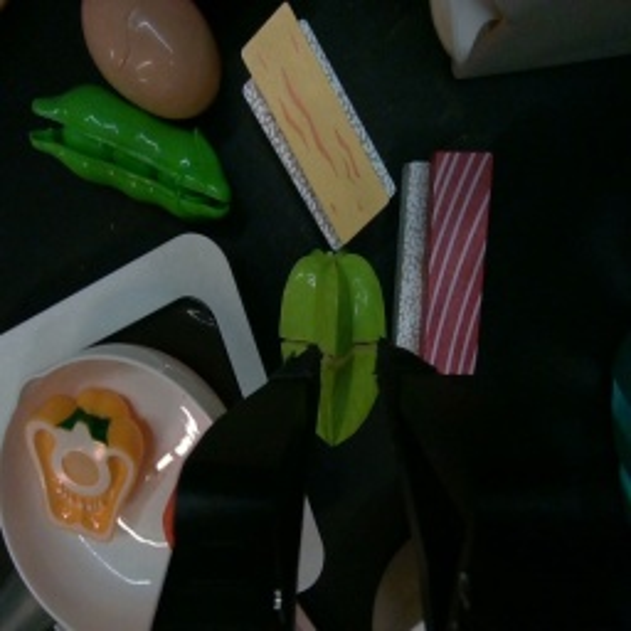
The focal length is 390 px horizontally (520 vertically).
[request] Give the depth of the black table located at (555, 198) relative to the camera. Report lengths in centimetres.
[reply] 19.4 cm
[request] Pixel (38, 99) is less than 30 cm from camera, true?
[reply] Yes
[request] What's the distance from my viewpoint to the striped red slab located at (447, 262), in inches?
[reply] 6.9 in
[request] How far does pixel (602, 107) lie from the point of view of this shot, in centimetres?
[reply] 18.7 cm
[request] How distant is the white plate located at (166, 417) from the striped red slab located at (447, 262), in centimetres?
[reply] 14.1 cm
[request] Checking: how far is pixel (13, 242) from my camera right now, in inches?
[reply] 8.1 in
